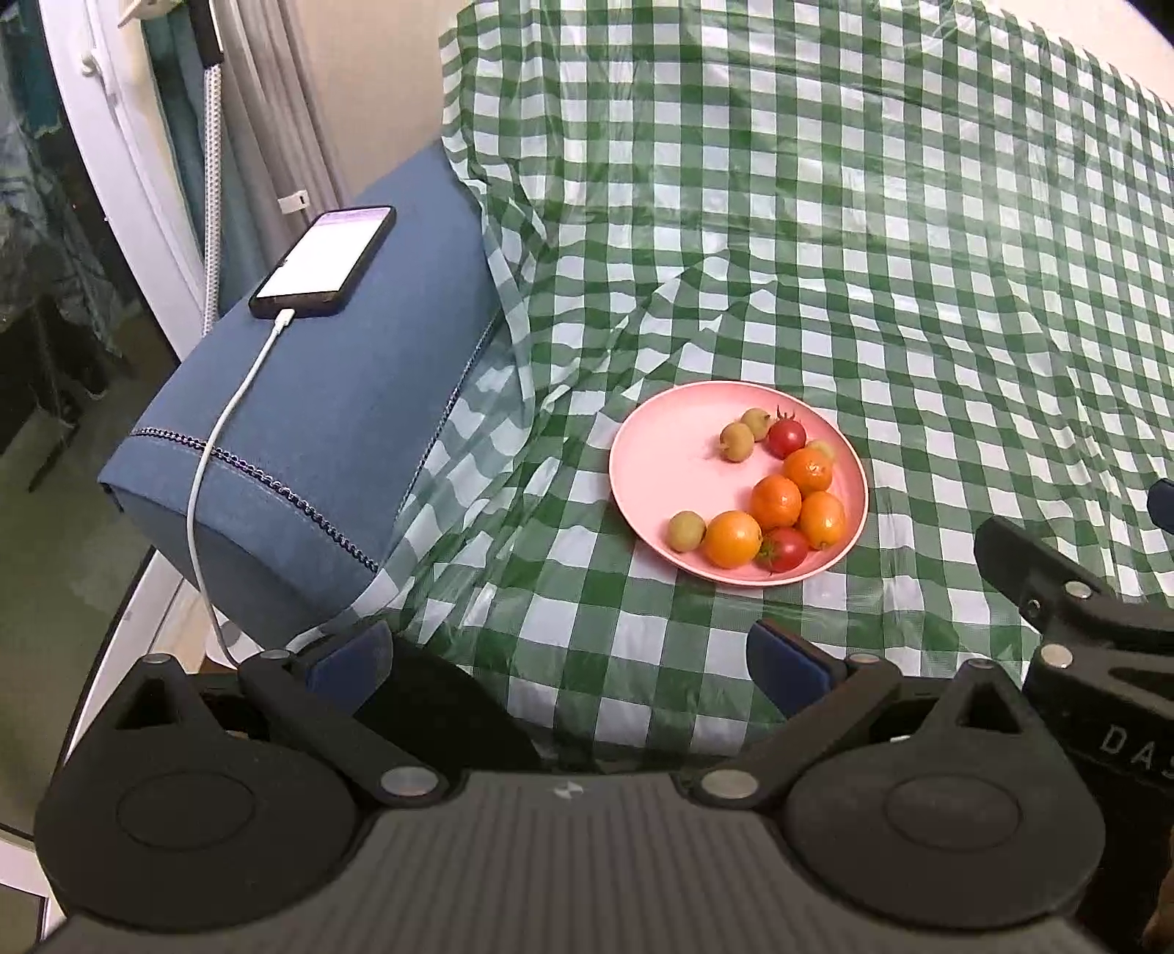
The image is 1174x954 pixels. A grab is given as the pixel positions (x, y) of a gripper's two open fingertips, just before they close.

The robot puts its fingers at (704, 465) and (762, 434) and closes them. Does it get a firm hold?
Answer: No

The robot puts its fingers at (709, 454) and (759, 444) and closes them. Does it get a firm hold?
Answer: Yes

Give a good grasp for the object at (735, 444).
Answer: [[706, 442], [764, 456]]

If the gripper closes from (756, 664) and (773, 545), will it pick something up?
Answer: No

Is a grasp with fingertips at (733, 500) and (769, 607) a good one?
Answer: Yes

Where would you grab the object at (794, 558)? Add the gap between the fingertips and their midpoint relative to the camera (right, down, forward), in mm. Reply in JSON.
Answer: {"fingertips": [[743, 491], [745, 600]], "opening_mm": 90, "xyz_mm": [120, 36, 365]}

